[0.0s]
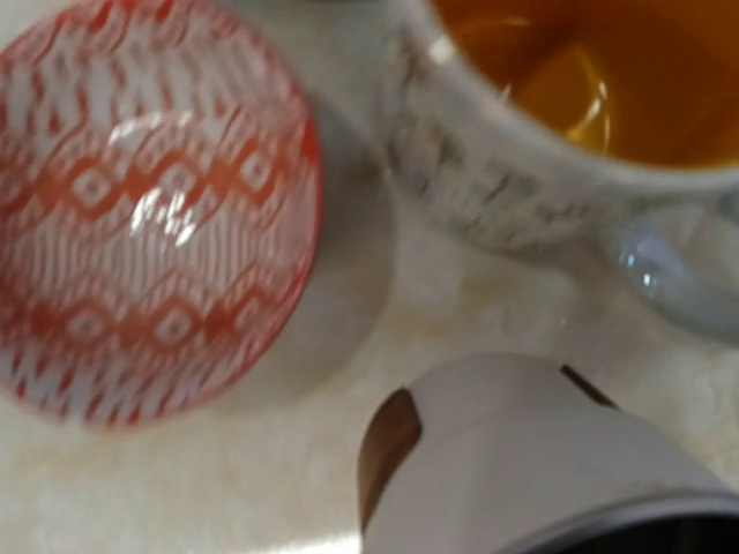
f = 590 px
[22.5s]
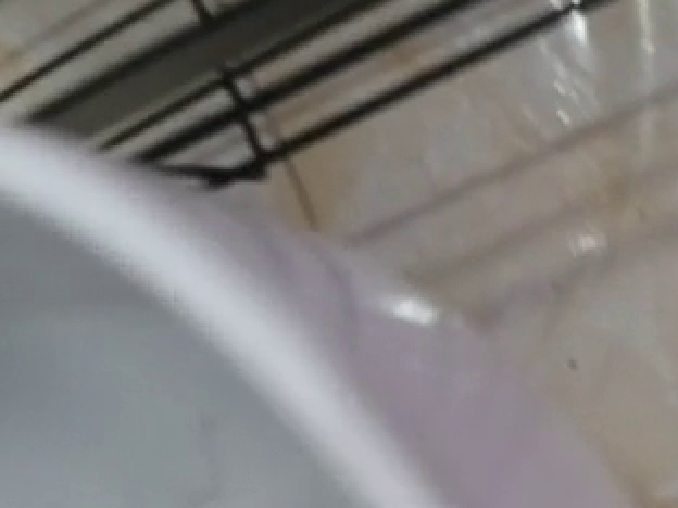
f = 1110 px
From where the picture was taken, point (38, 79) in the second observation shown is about 305 mm away.
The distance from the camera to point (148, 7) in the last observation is 295 mm.
